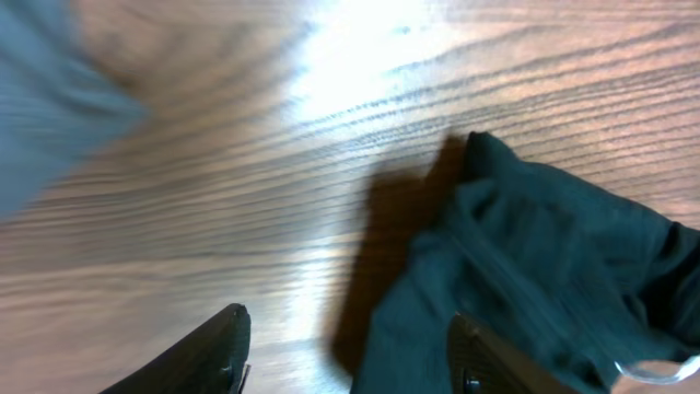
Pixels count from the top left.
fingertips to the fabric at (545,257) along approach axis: 76mm
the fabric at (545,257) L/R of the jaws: right
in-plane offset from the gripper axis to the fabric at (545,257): right 98mm and down 33mm
